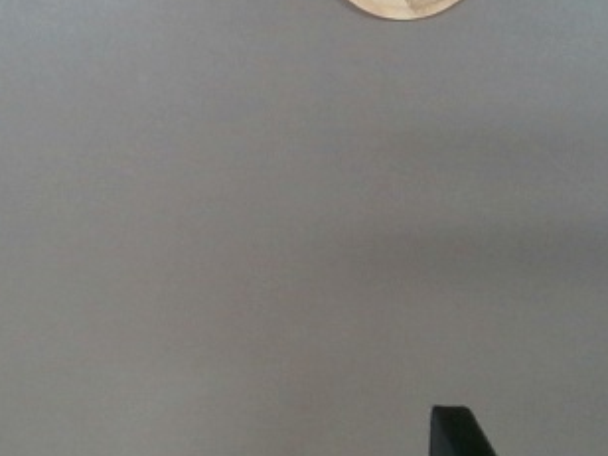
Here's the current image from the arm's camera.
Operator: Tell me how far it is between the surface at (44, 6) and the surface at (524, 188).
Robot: 41.7 cm
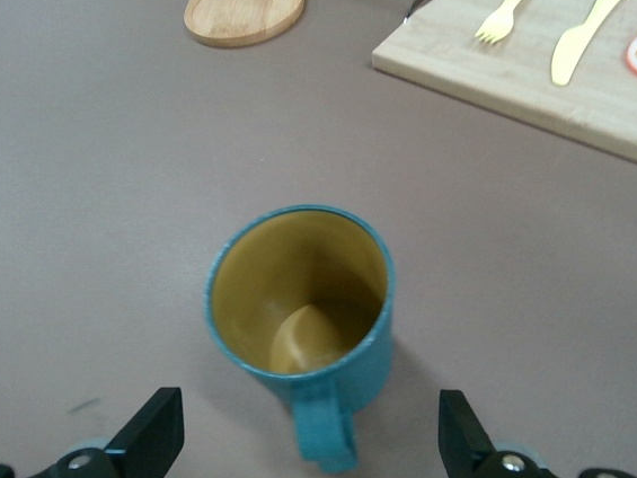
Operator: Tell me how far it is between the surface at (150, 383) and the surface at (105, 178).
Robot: 20.1 cm
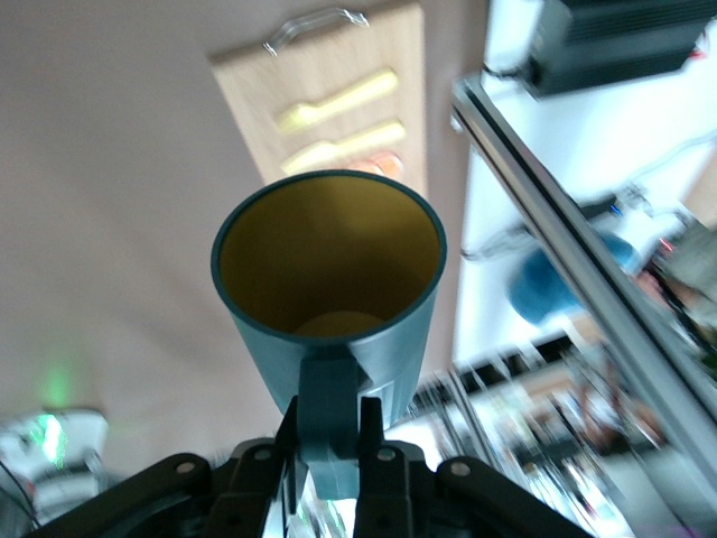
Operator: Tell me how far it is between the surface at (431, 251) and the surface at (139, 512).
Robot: 11.8 cm
